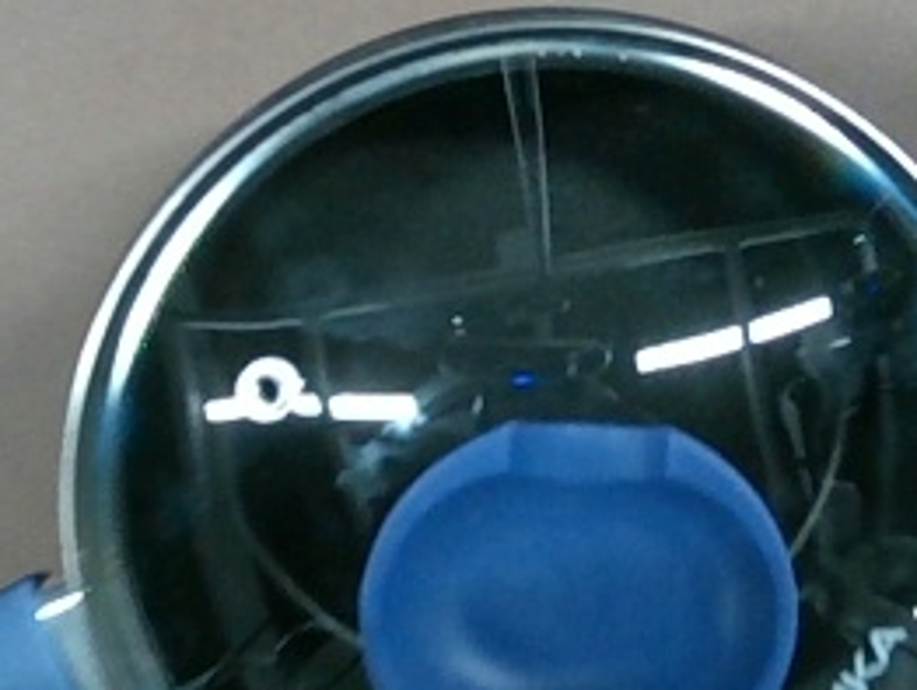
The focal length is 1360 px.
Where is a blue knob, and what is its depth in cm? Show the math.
Position in the image: (575, 621)
Opposite edges: (358, 606), (799, 621)
Apparent size = √((799 - 358)² + (621 - 606)²) = 441 px
Real size ≈ 6.2 cm
Depth = focal length · real size / apparent size = 1360 · 6.2 / 441 = 19.1 cm
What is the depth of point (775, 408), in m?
0.27
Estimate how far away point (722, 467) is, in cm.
18.5
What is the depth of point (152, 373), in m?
0.24
